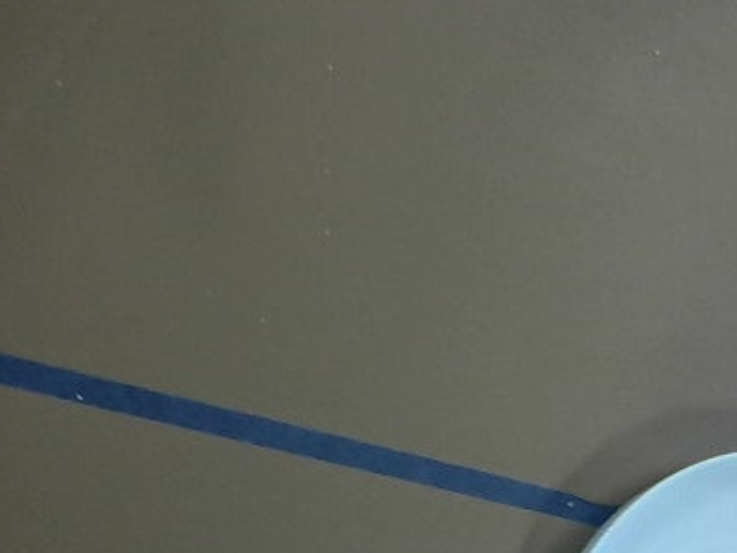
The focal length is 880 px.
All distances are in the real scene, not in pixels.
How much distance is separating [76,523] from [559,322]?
187 millimetres

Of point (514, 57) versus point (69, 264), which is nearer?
point (69, 264)

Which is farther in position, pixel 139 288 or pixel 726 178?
pixel 726 178

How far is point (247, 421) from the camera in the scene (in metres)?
0.31

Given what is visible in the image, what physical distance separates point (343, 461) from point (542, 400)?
8.0cm

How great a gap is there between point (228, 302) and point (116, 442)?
6.0 centimetres

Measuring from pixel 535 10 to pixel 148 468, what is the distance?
0.22 metres

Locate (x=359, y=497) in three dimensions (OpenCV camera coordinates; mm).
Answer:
(-3, 80, 318)

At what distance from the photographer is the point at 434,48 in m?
0.33

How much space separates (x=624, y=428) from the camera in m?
0.34

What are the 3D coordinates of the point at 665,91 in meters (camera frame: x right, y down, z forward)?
(0.120, -0.075, 0.352)

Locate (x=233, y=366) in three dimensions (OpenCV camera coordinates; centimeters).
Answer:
(-4.7, 3.2, 31.1)

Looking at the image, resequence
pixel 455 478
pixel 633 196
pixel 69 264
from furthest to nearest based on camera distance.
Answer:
pixel 633 196 → pixel 455 478 → pixel 69 264

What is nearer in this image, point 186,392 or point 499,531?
point 186,392

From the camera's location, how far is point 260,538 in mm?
310

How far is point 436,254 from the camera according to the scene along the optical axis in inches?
12.92

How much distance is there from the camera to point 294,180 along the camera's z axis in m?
0.32

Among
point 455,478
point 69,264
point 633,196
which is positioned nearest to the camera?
point 69,264

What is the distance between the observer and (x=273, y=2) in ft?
1.05

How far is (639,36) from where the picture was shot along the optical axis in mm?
350

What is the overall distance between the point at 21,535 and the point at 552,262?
210 mm

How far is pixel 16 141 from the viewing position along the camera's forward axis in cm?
29.8

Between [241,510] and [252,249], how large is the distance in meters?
0.09
